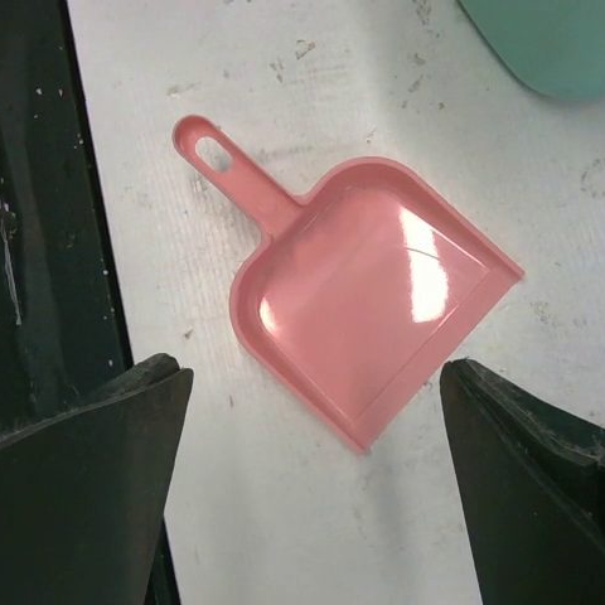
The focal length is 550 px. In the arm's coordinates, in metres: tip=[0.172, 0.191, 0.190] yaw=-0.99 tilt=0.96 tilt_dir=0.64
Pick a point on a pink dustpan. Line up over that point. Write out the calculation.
Pink dustpan: at (372, 277)
Going straight down, the gripper lands at: (339, 356)
Gap right in the image ≈ 0.020 m
Gap up in the image ≈ 0.048 m
Image right, in the arm's axes = (cos(yaw), sin(yaw)) = (cos(-0.99), sin(-0.99)) = (0.549, -0.836)
Image up, in the arm's axes = (-sin(yaw), cos(yaw)) = (0.836, 0.549)
Move = gap right × image right + gap up × image up = 0.020 × (0.549, -0.836) + 0.048 × (0.836, 0.549) = (0.051, 0.010) m
Target = tip + move = (0.172, 0.191) + (0.051, 0.010) = (0.223, 0.201) m
Length of the move = √(0.051² + 0.010²) = 0.052 m
Lined up before the move (within 0.02 m)? 0.052 ≥ 0.02, so no
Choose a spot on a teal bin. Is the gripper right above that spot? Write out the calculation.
Teal bin: at (576, 47)
Going straight down, the gripper lands at: (339, 356)
Gap right in the image ≈ 0.121 m
Gap up in the image ≈ 0.154 m
Image right, in the arm's axes = (cos(yaw), sin(yaw)) = (cos(-0.99), sin(-0.99)) = (0.549, -0.836)
Image up, in the arm's axes = (-sin(yaw), cos(yaw)) = (0.836, 0.549)
Move = gap right × image right + gap up × image up = 0.121 × (0.549, -0.836) + 0.154 × (0.836, 0.549) = (0.195, -0.017) m
Target = tip + move = (0.172, 0.191) + (0.195, -0.017) = (0.367, 0.174) m
Length of the move = √(0.195² + (-0.017)²) = 0.196 m
Lined up (within 0.02 m)? 0.196 ≥ 0.02, so no
